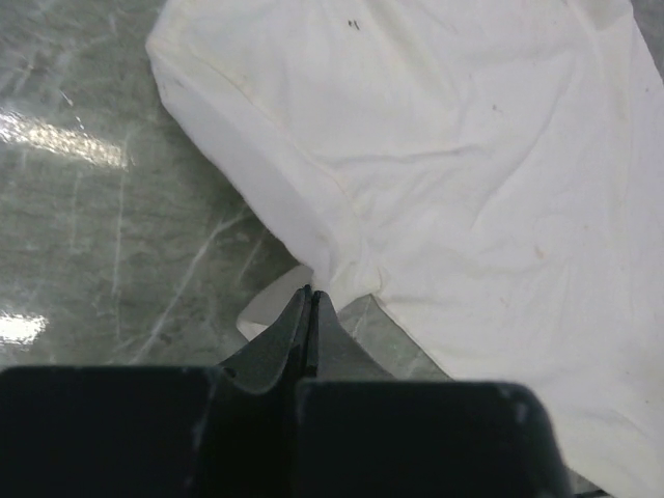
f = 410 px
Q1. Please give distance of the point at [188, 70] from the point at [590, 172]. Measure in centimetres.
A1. That's roughly 44.2 centimetres.

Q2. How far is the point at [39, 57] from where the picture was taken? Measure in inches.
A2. 8.3 inches, roughly.

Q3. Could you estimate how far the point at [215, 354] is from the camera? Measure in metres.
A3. The camera is 0.267 metres from the point at [215, 354].

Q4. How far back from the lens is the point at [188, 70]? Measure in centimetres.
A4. Around 23.4 centimetres.

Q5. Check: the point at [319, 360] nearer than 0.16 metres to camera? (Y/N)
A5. Y.

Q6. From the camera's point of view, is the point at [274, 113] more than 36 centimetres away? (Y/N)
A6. N.

